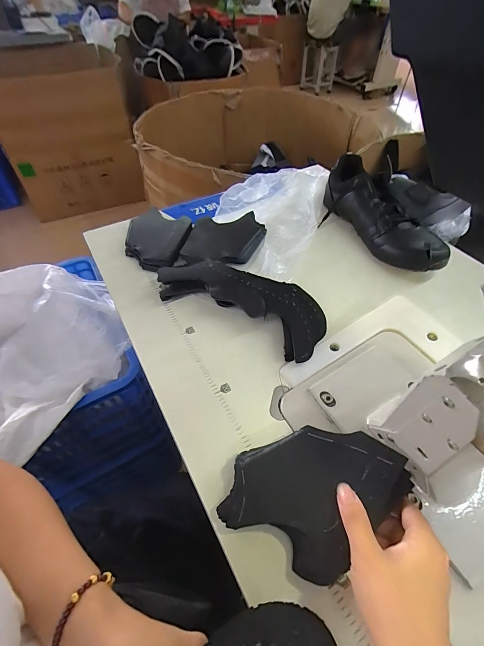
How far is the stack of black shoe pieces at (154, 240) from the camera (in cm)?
52.8
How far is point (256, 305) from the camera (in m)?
0.407
